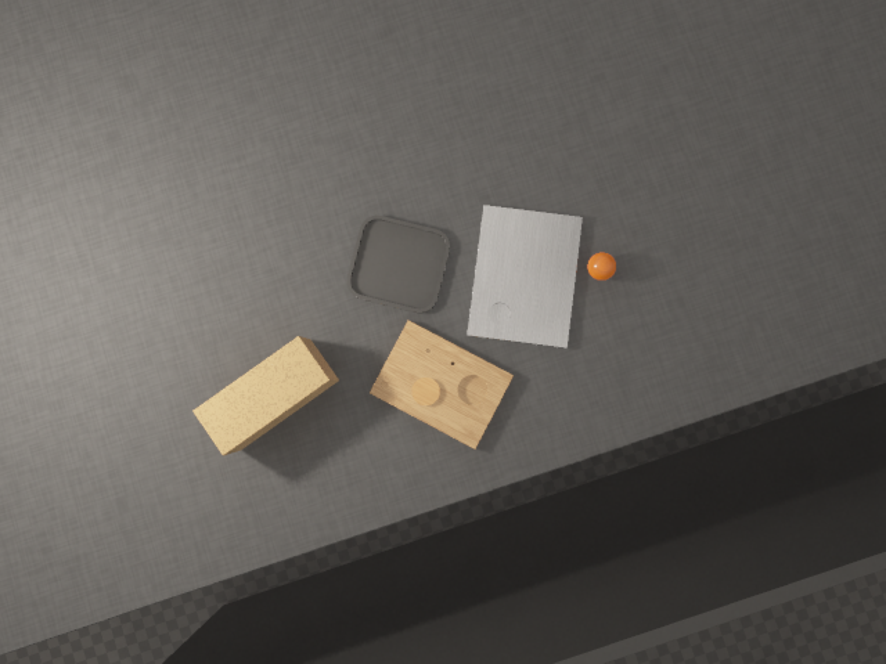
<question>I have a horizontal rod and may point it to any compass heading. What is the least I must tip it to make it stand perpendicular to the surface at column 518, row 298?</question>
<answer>90°</answer>
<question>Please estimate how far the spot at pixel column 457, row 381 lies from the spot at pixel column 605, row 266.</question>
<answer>28.3 centimetres</answer>
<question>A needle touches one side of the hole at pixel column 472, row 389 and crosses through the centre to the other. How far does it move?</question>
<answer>4.6 centimetres</answer>
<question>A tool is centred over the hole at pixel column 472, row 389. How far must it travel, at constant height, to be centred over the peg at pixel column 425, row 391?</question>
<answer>7.1 centimetres</answer>
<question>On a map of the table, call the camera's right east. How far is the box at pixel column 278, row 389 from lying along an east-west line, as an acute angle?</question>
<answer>35°</answer>
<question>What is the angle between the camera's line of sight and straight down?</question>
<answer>4°</answer>
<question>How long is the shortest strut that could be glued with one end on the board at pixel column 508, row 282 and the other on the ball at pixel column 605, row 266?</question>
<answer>1.6 centimetres</answer>
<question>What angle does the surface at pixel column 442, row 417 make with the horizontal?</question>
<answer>0°</answer>
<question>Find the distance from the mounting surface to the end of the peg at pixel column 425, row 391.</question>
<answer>0.6 centimetres</answer>
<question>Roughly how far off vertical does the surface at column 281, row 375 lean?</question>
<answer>90°</answer>
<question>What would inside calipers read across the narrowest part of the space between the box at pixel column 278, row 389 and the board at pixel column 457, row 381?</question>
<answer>5.3 centimetres</answer>
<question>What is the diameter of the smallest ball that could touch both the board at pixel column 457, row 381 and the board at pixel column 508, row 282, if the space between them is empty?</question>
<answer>2.2 centimetres</answer>
